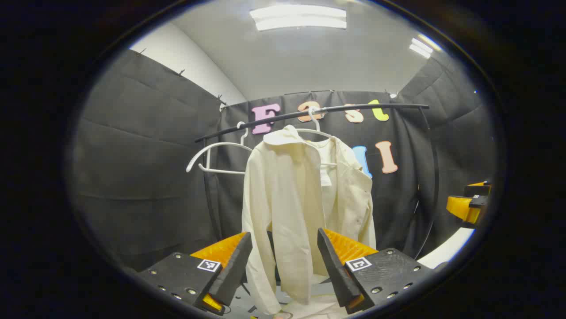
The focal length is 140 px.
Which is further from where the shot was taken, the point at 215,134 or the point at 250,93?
the point at 250,93

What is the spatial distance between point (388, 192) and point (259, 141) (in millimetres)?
1106

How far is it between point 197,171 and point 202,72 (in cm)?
133.5

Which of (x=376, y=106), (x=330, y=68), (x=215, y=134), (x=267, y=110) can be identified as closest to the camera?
(x=376, y=106)

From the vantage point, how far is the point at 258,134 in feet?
3.655

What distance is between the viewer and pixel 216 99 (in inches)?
47.14

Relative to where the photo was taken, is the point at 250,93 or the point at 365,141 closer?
the point at 365,141

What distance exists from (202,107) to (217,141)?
0.377 metres

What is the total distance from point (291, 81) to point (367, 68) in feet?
4.519

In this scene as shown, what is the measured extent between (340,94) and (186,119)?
4.241ft

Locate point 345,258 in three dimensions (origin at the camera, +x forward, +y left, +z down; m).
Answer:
(0.077, -0.049, 0.085)

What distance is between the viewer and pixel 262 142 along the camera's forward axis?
287 millimetres

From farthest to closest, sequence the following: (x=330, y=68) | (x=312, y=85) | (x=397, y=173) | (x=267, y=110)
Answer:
1. (x=312, y=85)
2. (x=330, y=68)
3. (x=267, y=110)
4. (x=397, y=173)

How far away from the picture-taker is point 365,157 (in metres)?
0.899

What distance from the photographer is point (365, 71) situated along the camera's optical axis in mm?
1581

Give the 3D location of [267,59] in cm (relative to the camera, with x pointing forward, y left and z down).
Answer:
(153.1, 21.3, -168.1)

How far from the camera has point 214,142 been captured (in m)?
1.082

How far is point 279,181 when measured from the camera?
0.276 meters

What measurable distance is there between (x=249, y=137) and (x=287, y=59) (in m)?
1.584

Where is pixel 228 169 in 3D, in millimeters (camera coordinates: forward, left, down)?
(1050, 425, 75)

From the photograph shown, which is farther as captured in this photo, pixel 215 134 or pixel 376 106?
pixel 215 134

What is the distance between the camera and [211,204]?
0.484 m

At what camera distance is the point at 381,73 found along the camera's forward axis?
1.498 m
